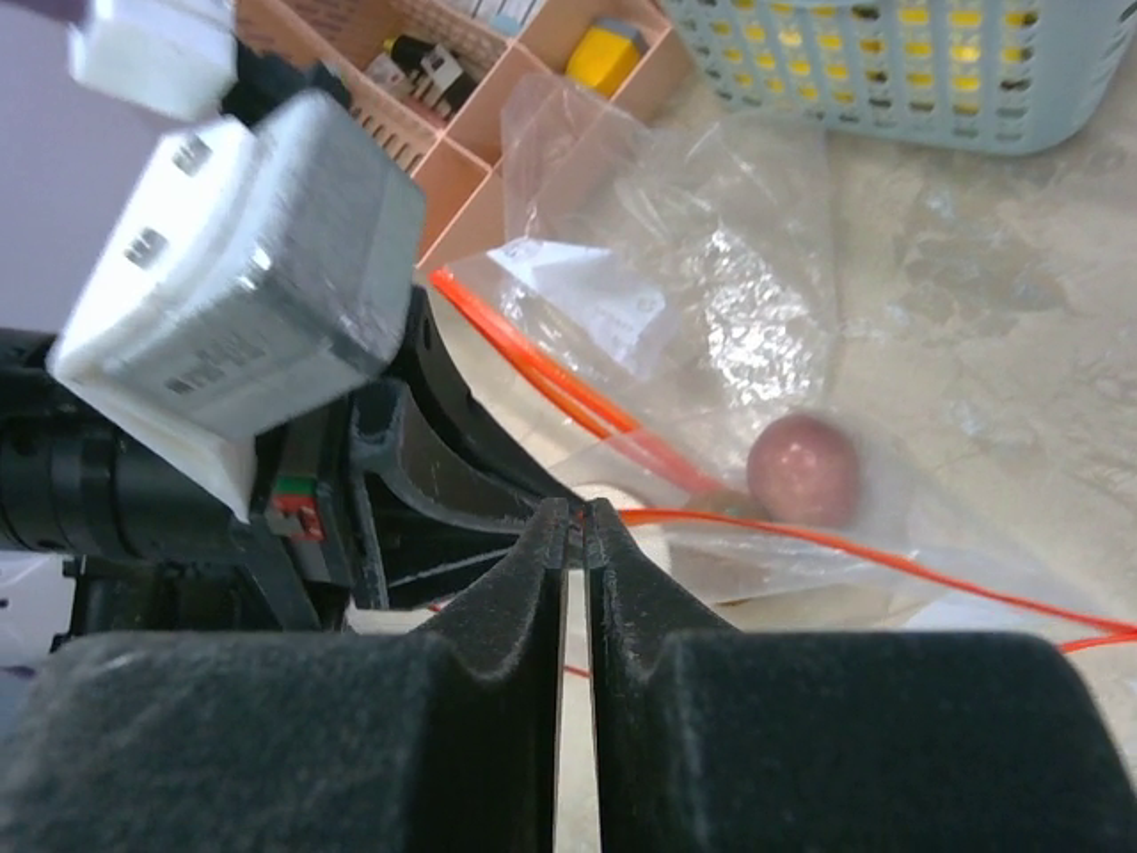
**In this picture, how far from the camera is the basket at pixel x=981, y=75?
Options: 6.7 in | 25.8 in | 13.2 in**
13.2 in

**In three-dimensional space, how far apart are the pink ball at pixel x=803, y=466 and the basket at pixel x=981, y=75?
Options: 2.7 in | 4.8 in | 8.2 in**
8.2 in

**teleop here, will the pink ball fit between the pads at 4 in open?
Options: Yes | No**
Yes

